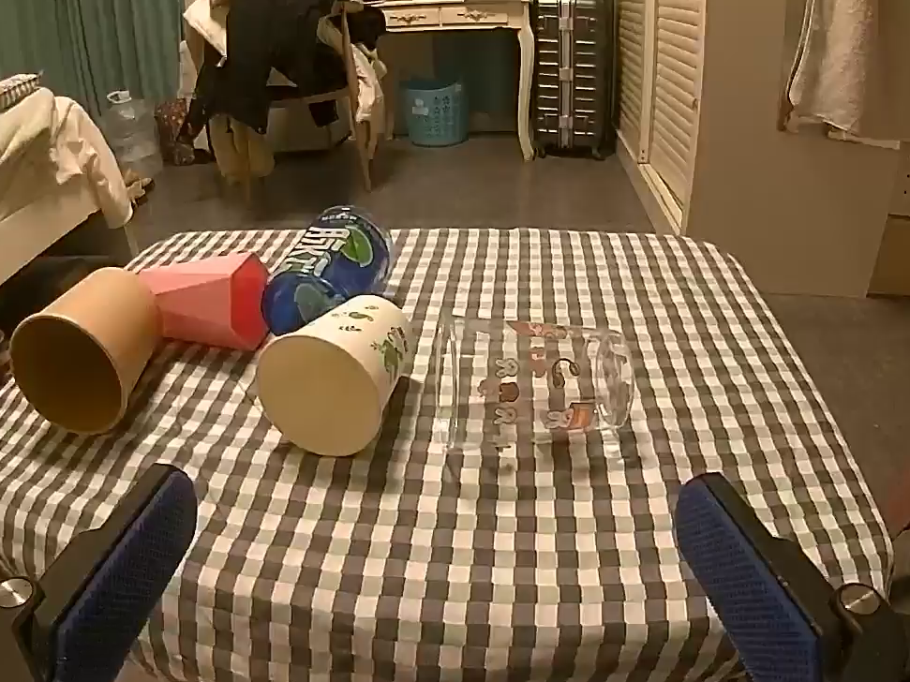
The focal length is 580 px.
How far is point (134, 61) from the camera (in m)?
2.96
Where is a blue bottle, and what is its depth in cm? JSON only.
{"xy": [332, 267], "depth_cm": 36.6}
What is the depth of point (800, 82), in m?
1.08
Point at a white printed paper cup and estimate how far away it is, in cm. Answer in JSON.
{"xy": [336, 375], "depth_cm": 28.2}
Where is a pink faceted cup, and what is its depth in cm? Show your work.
Position in the image: (210, 300)
Edge pixels: (202, 259), (202, 344)
Span in the image = 344 - 259 = 85 px
Actual span ≈ 5.9 cm
Distance = focal length × actual span / span in the image = 580 × 5.9 / 85 = 40.3 cm
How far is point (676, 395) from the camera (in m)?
0.34
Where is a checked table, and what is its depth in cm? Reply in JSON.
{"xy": [440, 557], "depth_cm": 24.6}
